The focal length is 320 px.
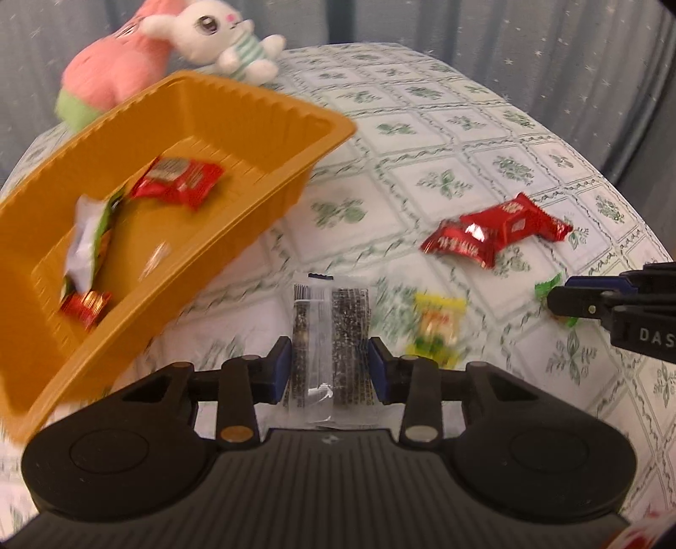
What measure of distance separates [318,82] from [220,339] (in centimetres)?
36.0

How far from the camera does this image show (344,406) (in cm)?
13.9

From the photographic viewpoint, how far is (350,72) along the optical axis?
40.3cm

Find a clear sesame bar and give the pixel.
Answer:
(330, 338)

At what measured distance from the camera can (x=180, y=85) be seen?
0.805 ft

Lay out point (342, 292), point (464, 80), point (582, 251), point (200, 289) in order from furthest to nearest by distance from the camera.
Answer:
point (464, 80), point (582, 251), point (200, 289), point (342, 292)

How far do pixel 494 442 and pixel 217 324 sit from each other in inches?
6.42

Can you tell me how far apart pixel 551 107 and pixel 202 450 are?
3.967 feet

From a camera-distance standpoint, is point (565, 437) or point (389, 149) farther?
point (389, 149)

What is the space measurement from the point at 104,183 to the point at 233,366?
25.0 cm

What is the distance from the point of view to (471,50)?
1.957ft

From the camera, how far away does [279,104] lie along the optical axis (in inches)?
8.13

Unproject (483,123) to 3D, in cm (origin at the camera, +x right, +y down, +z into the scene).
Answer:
(18.8, -17.7, 32.4)

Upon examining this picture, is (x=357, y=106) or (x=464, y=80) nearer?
(x=357, y=106)

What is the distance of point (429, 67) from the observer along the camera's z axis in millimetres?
434

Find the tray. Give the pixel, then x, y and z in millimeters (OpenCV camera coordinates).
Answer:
[237,110], at (-77, -131, 231)

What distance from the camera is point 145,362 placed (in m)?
0.16

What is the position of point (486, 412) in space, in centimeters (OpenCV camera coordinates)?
(3.8, 3.5, 6.3)

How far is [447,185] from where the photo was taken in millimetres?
253
